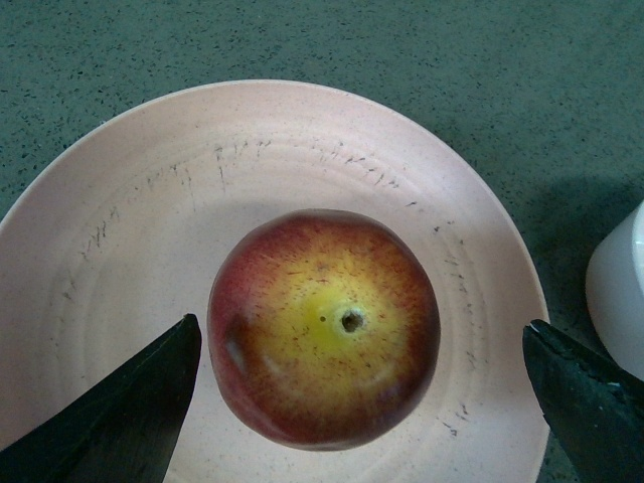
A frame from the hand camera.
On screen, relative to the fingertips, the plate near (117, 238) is higher.
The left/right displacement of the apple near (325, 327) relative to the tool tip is 0.008 m to the left.
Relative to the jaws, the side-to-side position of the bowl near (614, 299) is 0.125 m to the right.
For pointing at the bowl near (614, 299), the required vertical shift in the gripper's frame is down.
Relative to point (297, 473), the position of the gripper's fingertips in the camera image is higher.
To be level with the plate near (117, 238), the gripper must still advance 0.081 m.
